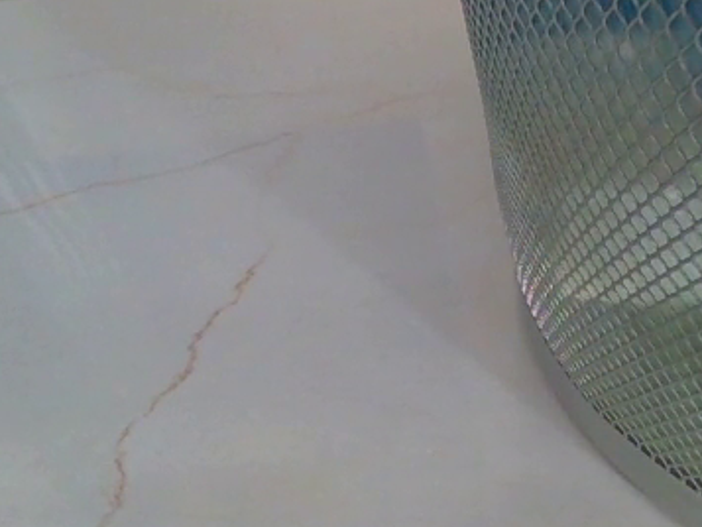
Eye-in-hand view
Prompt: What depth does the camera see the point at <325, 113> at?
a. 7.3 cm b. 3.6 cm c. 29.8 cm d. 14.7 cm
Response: c.

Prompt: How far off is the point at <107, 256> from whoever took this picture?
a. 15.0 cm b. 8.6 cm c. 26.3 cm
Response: c.

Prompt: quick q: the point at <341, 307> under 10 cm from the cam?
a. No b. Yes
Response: a.

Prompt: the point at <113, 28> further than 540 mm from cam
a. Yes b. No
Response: b.

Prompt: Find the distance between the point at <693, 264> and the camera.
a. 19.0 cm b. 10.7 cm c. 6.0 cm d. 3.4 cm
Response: b.

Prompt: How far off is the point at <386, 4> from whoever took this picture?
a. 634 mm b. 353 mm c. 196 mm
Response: b.

